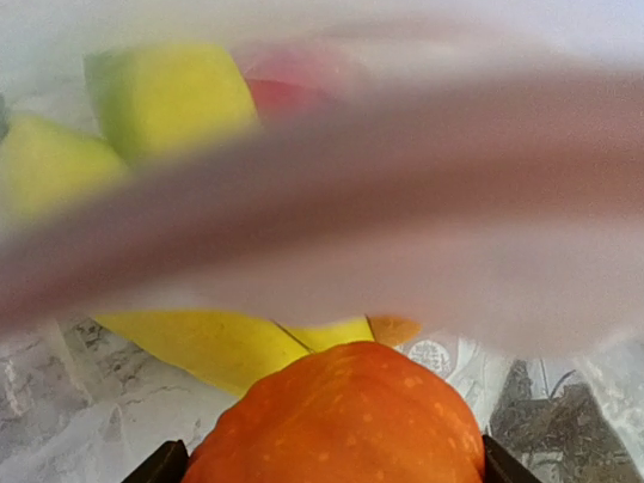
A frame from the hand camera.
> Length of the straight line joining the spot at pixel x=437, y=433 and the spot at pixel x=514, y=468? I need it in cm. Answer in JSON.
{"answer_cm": 2.0}
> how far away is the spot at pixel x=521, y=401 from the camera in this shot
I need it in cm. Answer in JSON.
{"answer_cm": 39.1}
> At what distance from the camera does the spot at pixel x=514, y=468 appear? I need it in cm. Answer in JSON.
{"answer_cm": 6.9}
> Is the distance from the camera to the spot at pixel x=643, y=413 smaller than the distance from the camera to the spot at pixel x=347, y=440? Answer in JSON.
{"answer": false}
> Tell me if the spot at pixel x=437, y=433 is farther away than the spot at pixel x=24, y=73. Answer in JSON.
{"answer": false}
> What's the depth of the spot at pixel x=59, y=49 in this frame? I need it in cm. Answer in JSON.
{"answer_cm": 14.0}
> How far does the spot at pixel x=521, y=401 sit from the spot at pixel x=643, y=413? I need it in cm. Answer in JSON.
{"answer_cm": 14.2}
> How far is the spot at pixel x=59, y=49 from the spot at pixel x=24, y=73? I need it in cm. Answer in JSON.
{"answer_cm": 2.1}
